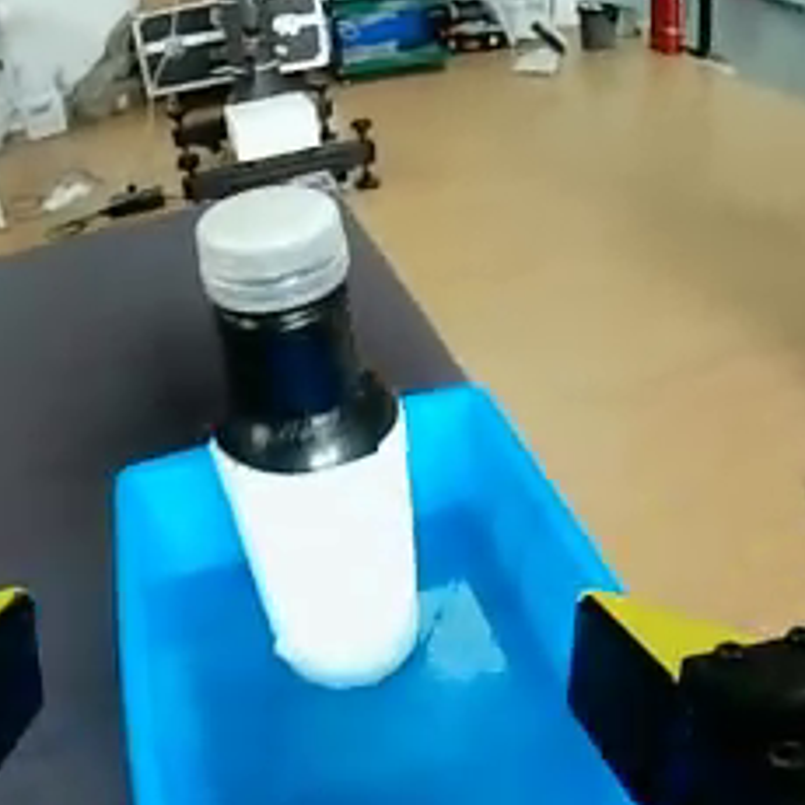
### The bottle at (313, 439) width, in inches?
I'd say 2.3 inches.

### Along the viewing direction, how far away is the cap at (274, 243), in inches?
Approximately 7.7 inches.

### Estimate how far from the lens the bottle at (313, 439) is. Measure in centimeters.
Estimated at 22.4 centimeters.

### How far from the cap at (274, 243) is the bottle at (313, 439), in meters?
Looks like 0.063 meters.

